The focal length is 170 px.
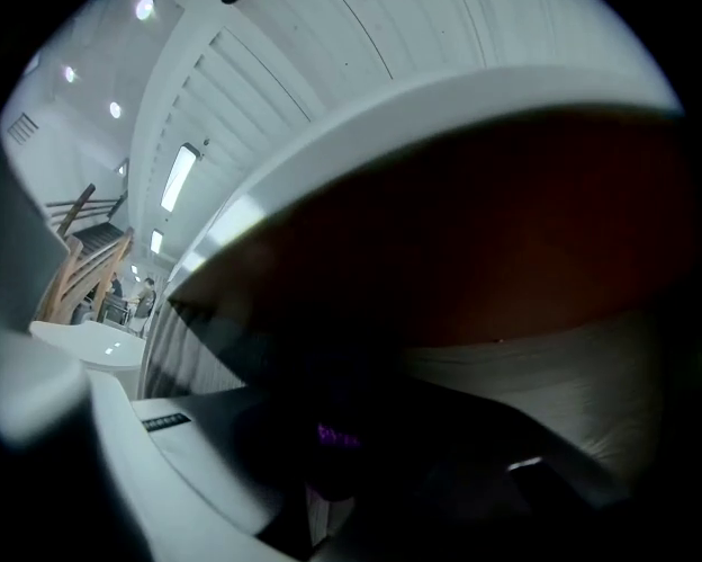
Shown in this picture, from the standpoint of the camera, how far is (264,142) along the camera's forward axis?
1.192 m

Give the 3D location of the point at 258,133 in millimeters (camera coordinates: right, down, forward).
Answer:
(-825, -1318, 1108)

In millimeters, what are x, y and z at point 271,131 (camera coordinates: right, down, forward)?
(-689, -1309, 1106)

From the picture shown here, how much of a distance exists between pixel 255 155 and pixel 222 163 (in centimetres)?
43.5

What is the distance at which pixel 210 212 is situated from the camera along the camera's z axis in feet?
6.201

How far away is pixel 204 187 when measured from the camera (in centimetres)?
153.3

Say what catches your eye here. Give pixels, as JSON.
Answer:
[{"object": "cloth", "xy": [338, 436]}]

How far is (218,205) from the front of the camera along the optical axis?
1.789 metres

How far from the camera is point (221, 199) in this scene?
1727 mm

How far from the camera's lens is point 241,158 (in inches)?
51.13

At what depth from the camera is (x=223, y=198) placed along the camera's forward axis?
1.706 metres

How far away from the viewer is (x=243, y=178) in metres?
1.354

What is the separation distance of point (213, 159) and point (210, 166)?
10.2 centimetres
